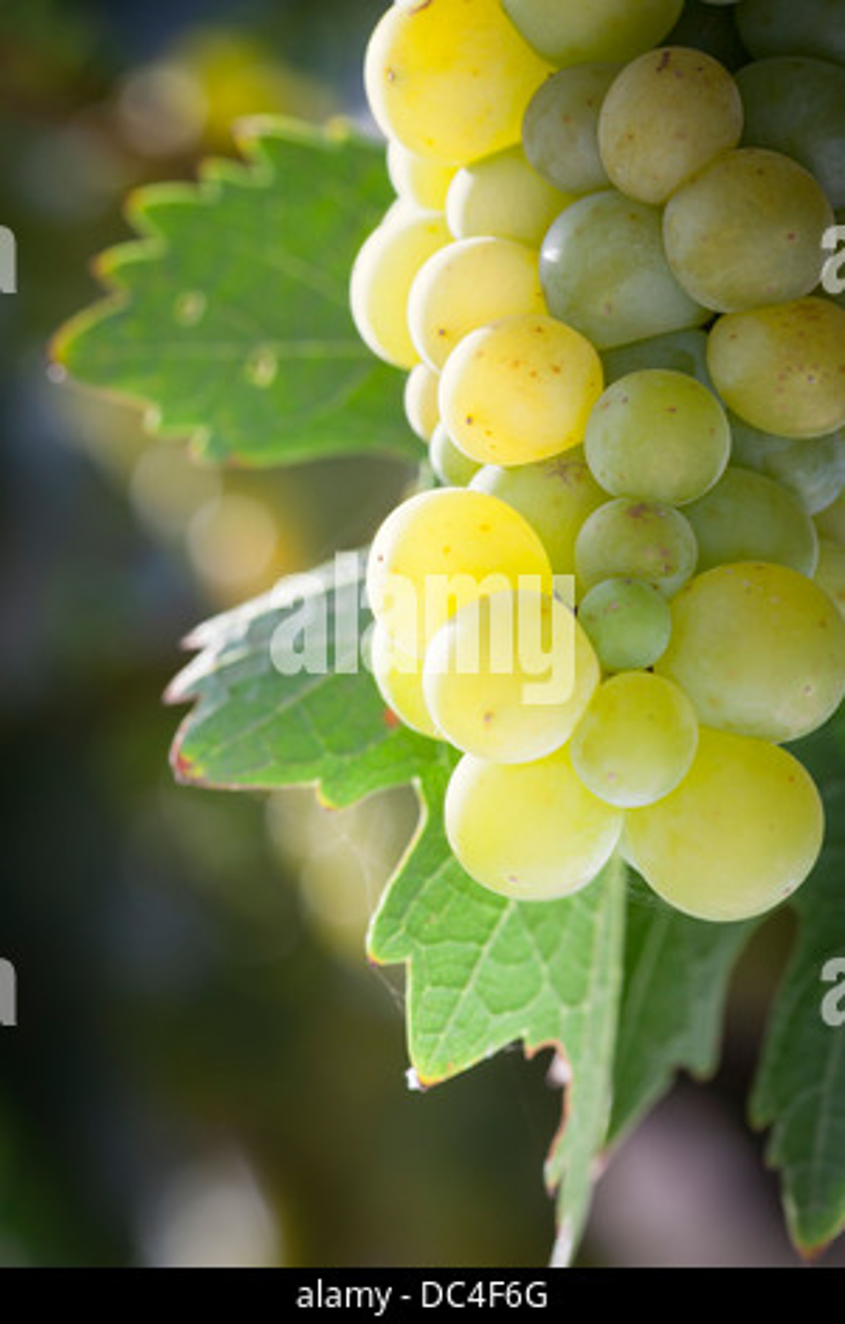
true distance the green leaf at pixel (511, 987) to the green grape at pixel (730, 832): 54mm
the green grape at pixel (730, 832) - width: 16mm
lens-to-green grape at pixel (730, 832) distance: 187mm
